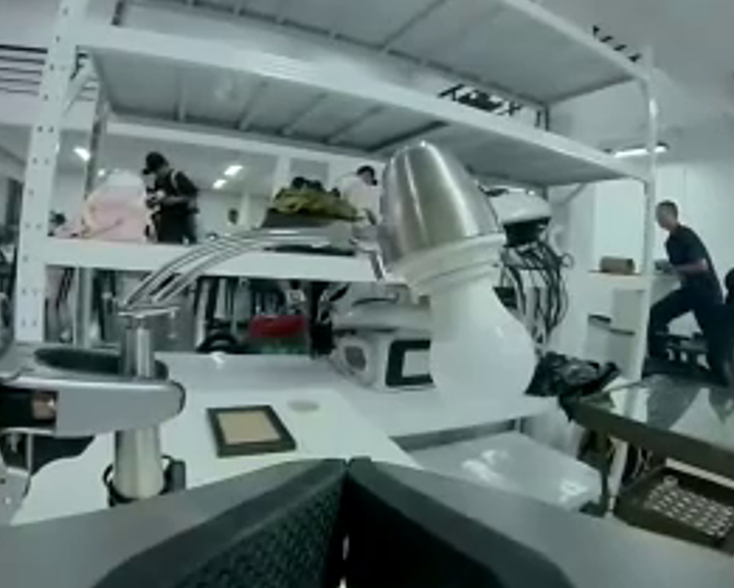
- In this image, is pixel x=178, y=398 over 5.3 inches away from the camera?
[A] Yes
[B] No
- [A]
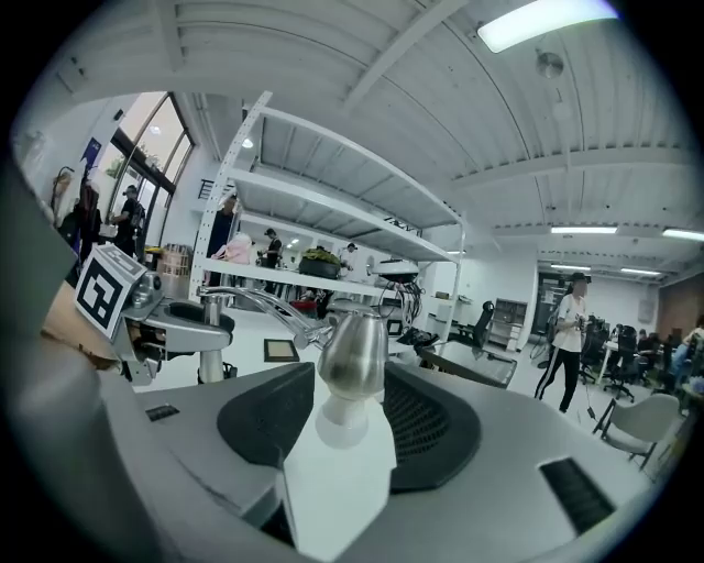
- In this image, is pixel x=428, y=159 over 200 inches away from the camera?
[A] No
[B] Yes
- [A]
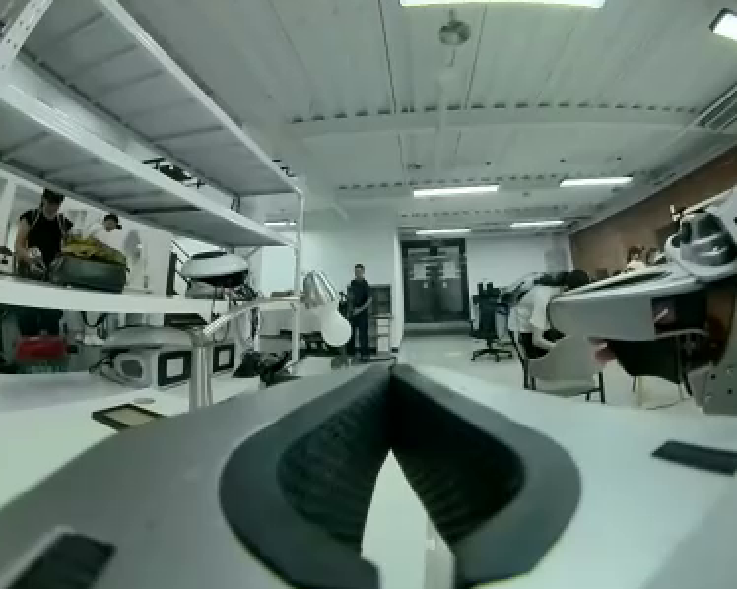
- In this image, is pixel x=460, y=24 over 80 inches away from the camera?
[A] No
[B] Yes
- [A]
